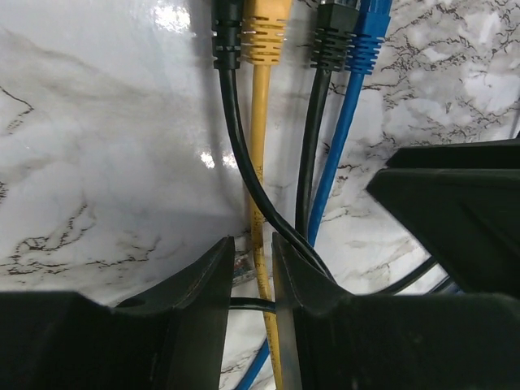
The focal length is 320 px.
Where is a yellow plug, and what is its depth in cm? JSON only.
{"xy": [266, 16], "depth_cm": 9.9}
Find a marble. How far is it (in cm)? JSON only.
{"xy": [122, 186], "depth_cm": 11.7}
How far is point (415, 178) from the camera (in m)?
0.13
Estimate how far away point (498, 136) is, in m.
0.23
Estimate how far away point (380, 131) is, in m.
0.17
